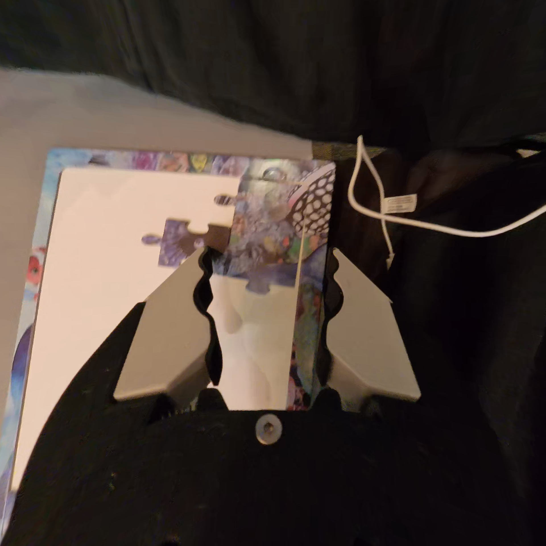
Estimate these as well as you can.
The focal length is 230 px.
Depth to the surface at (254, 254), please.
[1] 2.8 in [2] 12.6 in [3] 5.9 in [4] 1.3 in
3

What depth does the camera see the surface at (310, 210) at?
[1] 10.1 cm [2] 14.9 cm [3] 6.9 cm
2

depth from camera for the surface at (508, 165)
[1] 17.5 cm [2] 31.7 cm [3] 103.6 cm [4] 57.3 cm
1

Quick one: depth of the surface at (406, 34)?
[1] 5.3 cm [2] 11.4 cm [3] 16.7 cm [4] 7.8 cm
2

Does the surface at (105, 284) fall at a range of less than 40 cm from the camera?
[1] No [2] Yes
2

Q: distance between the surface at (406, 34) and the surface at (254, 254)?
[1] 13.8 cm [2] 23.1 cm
1

